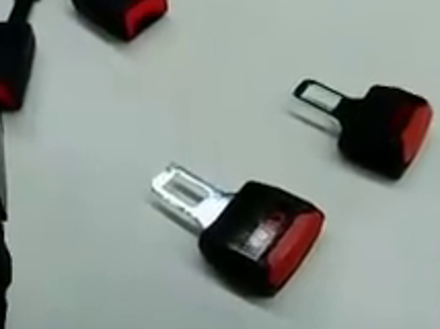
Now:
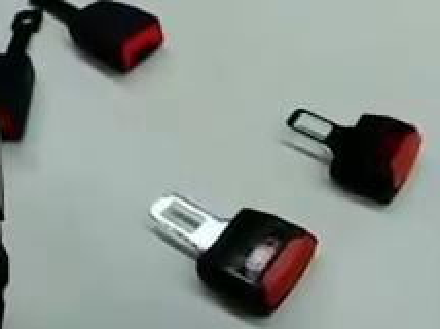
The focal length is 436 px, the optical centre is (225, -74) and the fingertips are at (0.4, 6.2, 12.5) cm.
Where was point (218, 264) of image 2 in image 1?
[221, 241]
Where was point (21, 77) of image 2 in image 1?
[22, 47]
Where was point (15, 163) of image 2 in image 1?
[14, 134]
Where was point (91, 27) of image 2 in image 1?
out of view
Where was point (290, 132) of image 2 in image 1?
[297, 103]
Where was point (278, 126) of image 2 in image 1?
[285, 96]
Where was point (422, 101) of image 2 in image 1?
[432, 75]
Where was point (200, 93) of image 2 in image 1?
[204, 62]
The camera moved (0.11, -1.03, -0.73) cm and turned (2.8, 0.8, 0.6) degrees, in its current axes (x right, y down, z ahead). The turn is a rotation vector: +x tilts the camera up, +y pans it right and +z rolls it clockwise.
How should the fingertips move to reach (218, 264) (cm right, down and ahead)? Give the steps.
Same point in image 1: (221, 241)
Lens distortion: too large to triangulate
Depth by eye ≈ 15.8 cm
Right of the camera ≈ -0.3 cm
Down from the camera ≈ 15.8 cm
Offset = (right, down, depth) - fingertips = (-0.3, 15.8, 15.8) - (0.4, 6.2, 12.5) = (-0.7, 9.6, 3.3) cm
Between the fingers? no
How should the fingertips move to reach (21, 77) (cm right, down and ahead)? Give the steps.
Same point in image 1: (22, 47)
Lens distortion: too large to triangulate
Depth by eye ≈ 27.6 cm
Right of the camera ≈ -14.7 cm
Down from the camera ≈ 10.9 cm
Offset = (right, down, depth) - fingertips = (-14.7, 10.9, 27.6) - (0.4, 6.2, 12.5) = (-15.1, 4.7, 15.1) cm
Between the fingers? no
